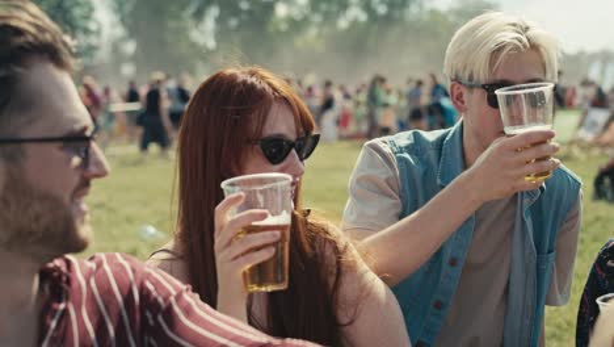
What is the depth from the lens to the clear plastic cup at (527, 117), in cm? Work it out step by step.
Opposite edges: (527, 83), (532, 181)
True size across the view ≈ 30.7 cm
Size in the image = √((532 - 527)² + (181 - 83)²) = 98 px
Focal length ≈ 790 px
Depth = focal length × true size / size in the image = 790 × 30.7 / 98 = 247.5 cm
